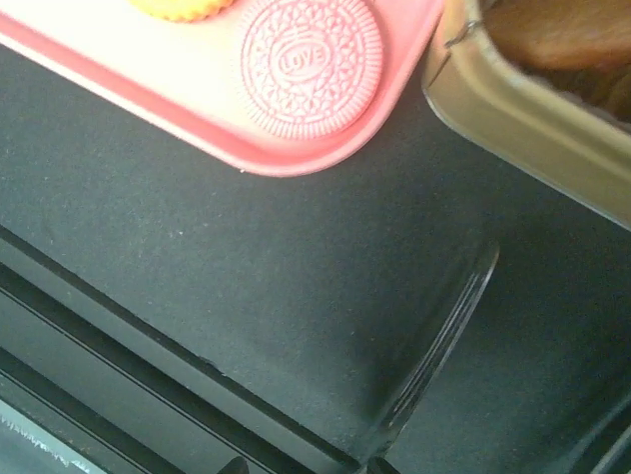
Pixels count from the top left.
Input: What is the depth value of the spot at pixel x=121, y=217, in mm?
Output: Roughly 143 millimetres
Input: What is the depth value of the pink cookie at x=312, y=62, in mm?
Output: Roughly 121 millimetres
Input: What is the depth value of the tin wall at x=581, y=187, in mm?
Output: Roughly 109 millimetres
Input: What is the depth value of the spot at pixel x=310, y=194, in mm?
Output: Roughly 133 millimetres
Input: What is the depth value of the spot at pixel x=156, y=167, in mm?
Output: Roughly 139 millimetres
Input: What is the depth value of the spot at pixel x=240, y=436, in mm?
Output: Roughly 149 millimetres
